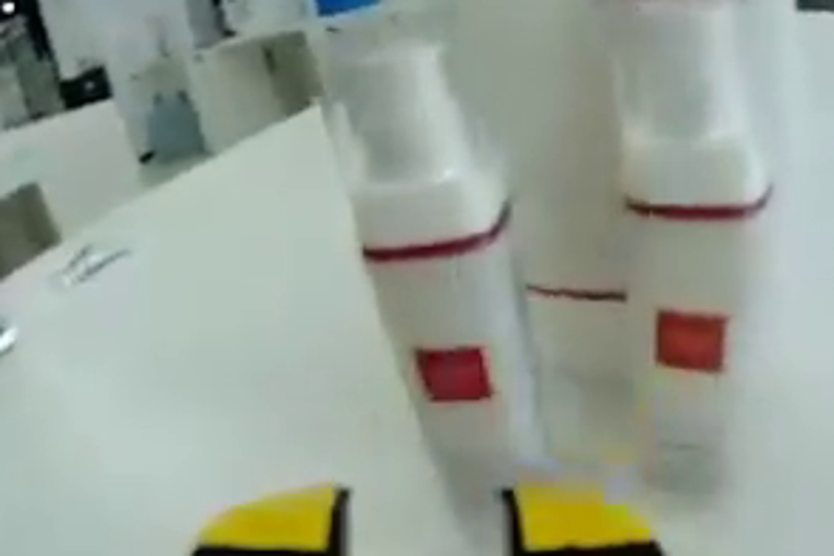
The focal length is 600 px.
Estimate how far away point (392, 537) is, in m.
0.141
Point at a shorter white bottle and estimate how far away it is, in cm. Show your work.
Pixel: (432, 211)
Endpoints: (373, 283), (511, 250)
Size in pixels = √((511 - 373)² + (283 - 250)²) = 142 px
Actual size ≈ 2.7 cm
Distance from the camera = focal length · actual size / size in pixels = 600 · 2.7 / 142 = 11.4 cm
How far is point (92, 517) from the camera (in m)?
0.162
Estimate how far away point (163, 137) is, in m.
3.895
